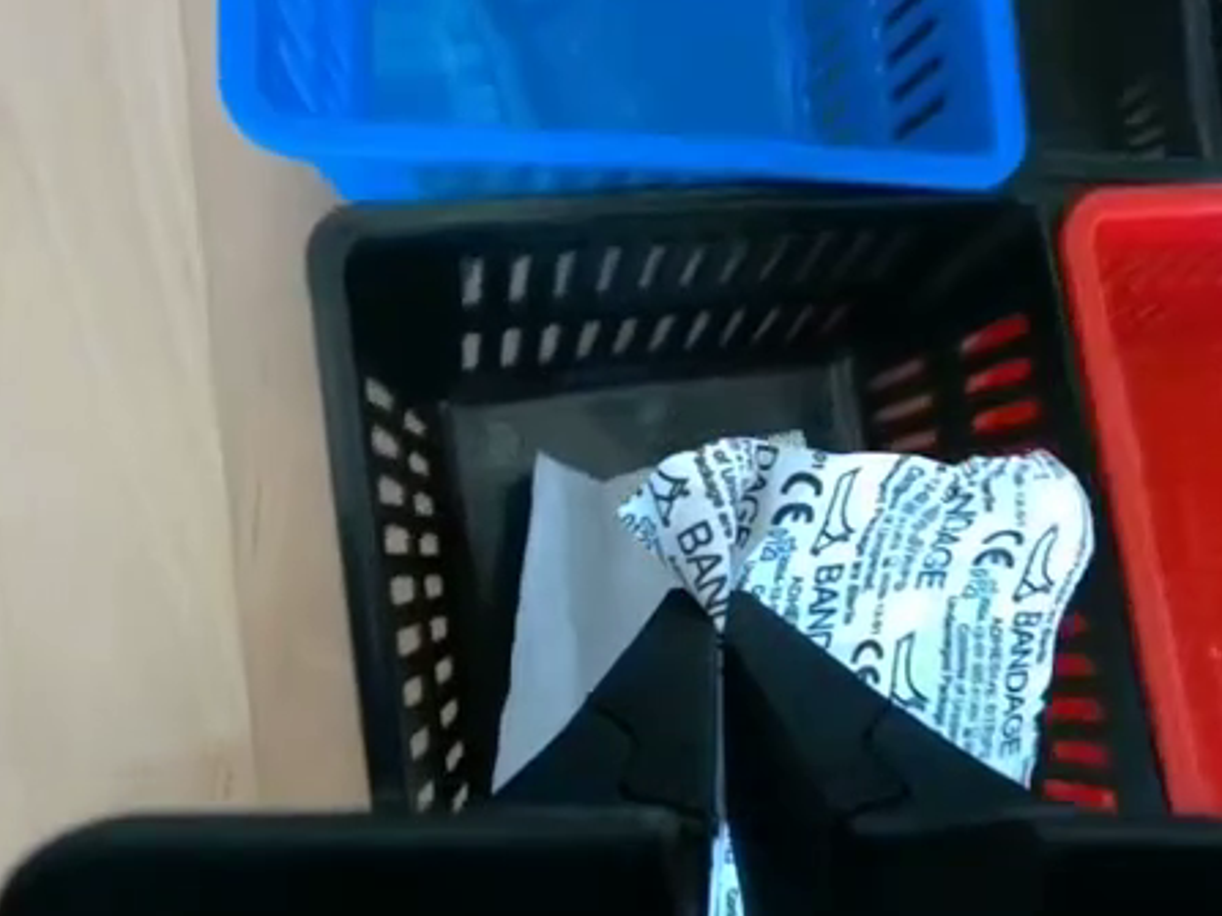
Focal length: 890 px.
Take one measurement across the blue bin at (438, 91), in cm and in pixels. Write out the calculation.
Real size ~ 11.5 cm
Opposite edges: (225, 95), (1021, 95)
Size in pixels = 1021 - 225 = 796 px
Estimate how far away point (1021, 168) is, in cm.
13.6
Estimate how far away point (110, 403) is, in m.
0.15
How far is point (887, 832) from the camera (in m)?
0.06
